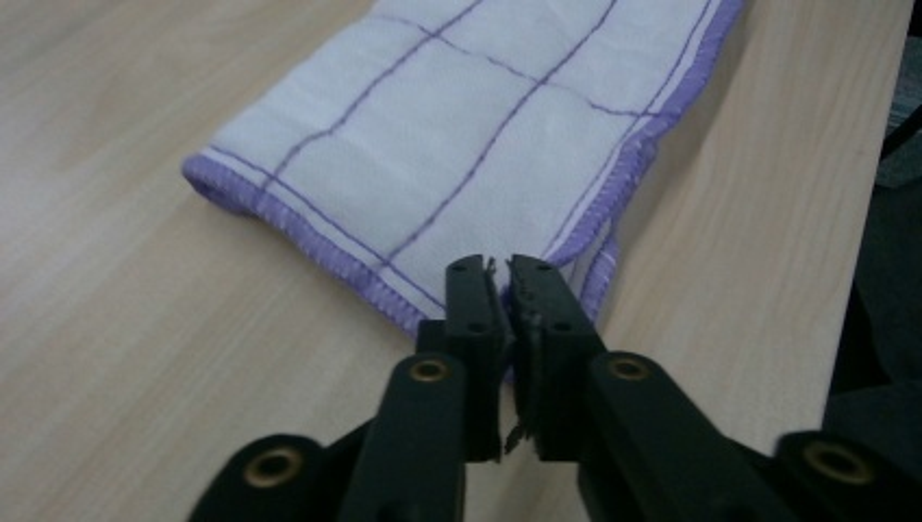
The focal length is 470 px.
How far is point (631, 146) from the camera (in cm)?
15.2
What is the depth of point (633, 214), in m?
0.146
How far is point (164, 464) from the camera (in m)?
0.113
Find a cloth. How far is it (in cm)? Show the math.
Location: (449, 142)
Endpoints: (183, 166), (646, 166)
Size in pixels = 646 - 183 = 463 px
True size ≈ 14.5 cm
Distance = focal length * true size / size in pixels = 470 * 14.5 / 463 = 14.7 cm
